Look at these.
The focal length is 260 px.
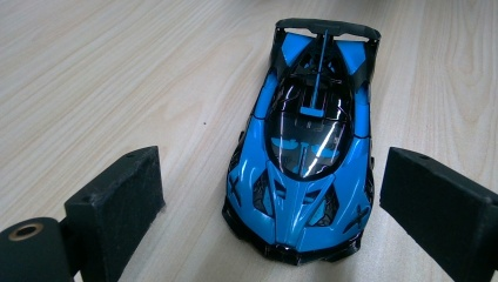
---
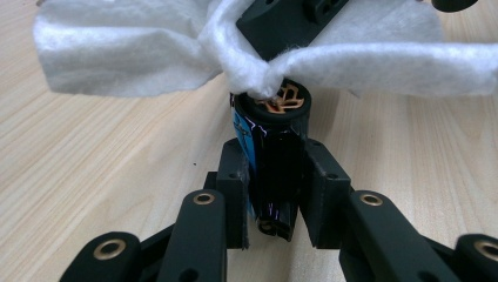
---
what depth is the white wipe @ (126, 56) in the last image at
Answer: I'd say 2.7 in.
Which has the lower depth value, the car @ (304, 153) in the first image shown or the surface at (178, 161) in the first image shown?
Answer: The nearer one is the car @ (304, 153) in the first image shown.
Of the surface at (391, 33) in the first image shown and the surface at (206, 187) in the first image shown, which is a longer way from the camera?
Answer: The more distant is the surface at (391, 33) in the first image shown.
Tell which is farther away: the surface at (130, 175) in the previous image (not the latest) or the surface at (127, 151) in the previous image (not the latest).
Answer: The surface at (127, 151) in the previous image (not the latest) is farther.
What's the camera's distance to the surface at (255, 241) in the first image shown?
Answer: Approximately 4.6 in.
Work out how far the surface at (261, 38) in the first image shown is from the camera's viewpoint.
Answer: That's 8.7 in.
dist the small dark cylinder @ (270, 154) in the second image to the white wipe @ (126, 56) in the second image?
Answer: Somewhere around 2.0 in.
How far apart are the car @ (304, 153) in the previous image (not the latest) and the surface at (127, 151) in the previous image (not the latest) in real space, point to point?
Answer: approx 4.2 in
